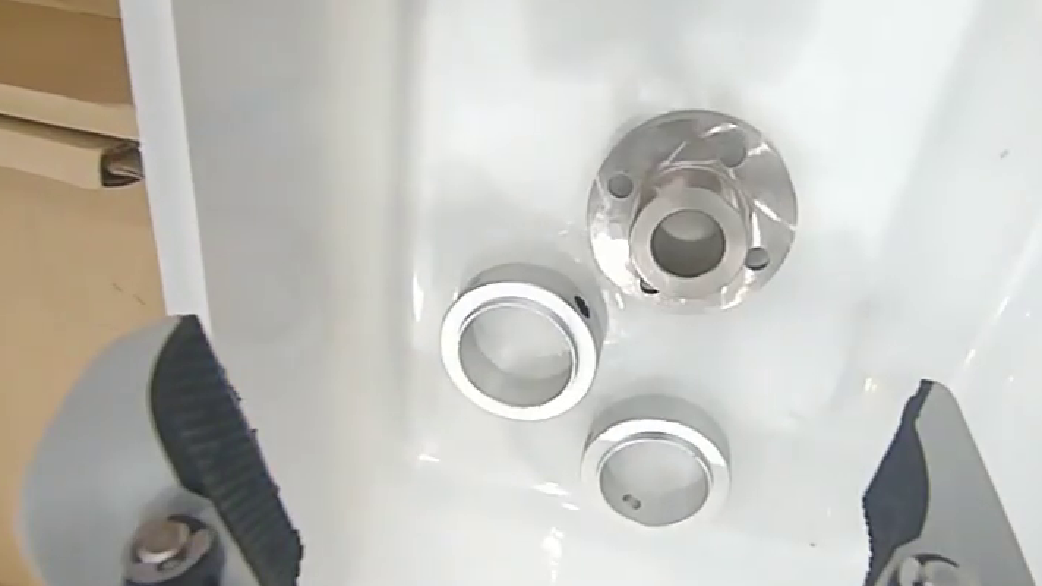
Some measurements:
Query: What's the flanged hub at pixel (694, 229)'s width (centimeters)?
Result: About 5.5 cm
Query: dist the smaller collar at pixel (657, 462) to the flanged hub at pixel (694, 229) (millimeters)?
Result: About 87 mm
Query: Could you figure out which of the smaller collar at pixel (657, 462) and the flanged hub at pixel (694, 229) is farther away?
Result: The smaller collar
